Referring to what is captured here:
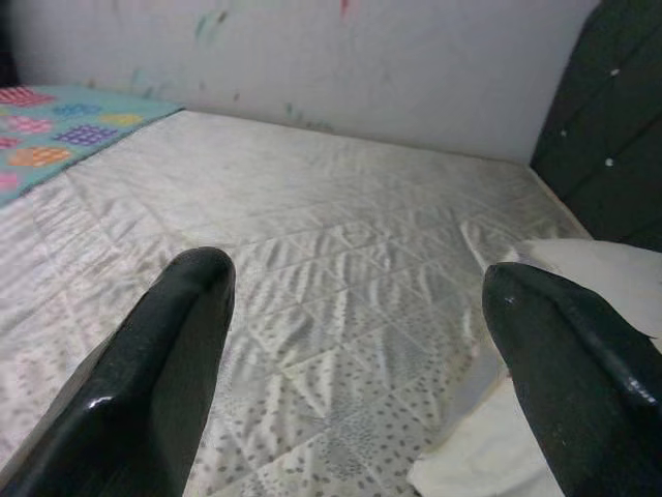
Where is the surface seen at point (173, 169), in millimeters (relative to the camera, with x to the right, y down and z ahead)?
(-400, -190, 1031)

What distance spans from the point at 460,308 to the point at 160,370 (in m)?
0.704

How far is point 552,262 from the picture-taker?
644 mm

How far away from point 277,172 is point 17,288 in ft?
2.082

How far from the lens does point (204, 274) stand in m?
0.085

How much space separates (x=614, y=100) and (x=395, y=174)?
0.557 meters

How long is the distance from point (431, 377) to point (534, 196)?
2.715 feet

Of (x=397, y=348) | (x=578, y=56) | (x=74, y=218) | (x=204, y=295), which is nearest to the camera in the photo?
(x=204, y=295)

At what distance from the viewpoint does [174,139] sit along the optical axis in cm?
120.4

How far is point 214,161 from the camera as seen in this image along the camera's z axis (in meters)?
1.110

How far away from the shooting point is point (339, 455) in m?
0.456

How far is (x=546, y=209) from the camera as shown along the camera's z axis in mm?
1124

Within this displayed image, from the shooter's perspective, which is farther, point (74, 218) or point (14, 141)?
point (14, 141)

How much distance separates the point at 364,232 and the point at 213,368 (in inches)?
31.86

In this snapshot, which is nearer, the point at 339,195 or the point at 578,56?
the point at 339,195

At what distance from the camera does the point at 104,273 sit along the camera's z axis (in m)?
0.661

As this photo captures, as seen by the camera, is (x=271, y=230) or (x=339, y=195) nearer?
(x=271, y=230)

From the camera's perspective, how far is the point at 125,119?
1.273 metres

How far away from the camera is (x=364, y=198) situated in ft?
3.412

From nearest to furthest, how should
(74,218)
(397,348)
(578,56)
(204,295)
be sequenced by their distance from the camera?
(204,295), (397,348), (74,218), (578,56)

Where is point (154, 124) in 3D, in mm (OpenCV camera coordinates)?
(-559, -375, 1292)

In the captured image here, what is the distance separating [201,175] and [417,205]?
0.536m

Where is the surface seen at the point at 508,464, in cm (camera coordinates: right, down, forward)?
(15.0, 18.9, 36.4)
